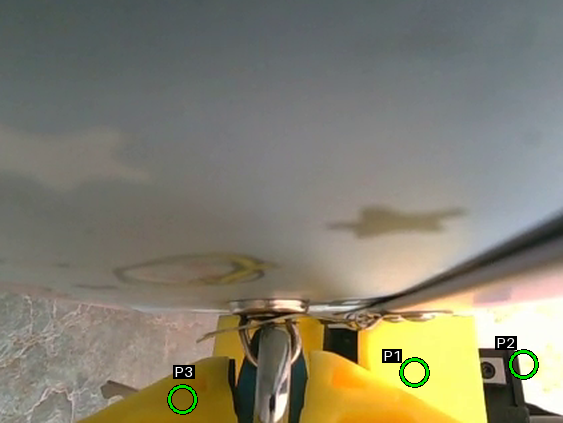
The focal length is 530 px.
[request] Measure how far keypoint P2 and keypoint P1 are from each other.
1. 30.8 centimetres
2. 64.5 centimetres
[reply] 2
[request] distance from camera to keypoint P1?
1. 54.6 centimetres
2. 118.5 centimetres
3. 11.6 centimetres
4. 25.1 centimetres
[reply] 3
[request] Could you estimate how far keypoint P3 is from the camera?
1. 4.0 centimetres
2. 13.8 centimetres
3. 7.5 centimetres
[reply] 3
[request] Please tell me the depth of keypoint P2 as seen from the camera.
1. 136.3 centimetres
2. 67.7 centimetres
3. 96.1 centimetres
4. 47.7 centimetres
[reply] 2
